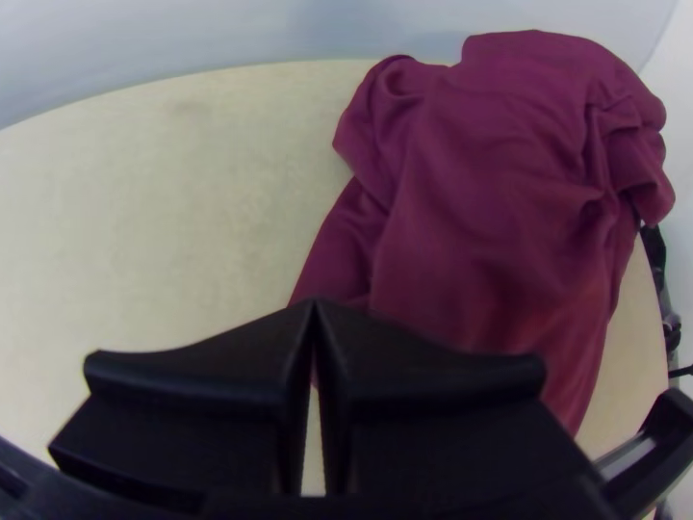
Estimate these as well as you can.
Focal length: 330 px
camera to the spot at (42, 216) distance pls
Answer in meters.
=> 0.151
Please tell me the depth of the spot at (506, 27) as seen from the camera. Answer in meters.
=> 0.283
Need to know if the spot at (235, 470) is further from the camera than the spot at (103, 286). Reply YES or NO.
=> NO
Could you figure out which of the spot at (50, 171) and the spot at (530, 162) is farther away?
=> spot at (50, 171)
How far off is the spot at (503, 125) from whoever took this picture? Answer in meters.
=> 0.113
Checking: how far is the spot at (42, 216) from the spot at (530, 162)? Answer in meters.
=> 0.279
